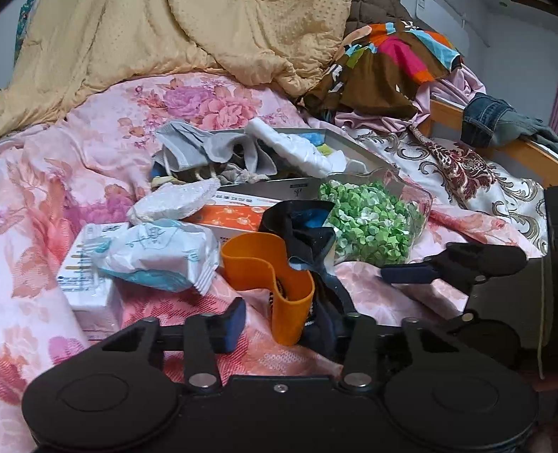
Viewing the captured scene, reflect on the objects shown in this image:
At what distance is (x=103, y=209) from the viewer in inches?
10.49

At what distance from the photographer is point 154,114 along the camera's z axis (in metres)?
0.51

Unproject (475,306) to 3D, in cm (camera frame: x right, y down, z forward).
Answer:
(11.6, 4.5, 11.9)

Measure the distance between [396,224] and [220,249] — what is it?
0.19 meters

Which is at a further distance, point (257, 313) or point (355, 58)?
point (355, 58)

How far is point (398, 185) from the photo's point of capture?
0.32 m

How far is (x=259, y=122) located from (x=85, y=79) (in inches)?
23.30

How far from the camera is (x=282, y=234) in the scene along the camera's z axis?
209 mm

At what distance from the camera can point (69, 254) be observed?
167 mm

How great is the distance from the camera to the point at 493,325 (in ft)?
0.33

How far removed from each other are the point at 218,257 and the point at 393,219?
0.19m

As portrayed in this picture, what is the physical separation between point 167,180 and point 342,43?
73.0 centimetres

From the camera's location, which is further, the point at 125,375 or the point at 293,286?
the point at 293,286

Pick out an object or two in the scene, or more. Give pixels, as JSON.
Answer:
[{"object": "orange cup", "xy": [267, 279]}]

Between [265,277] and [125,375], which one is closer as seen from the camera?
[125,375]

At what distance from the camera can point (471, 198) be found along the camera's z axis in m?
0.38

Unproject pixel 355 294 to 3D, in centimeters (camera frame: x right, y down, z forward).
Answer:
(6.8, 6.0, 22.3)

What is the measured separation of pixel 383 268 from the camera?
0.745ft
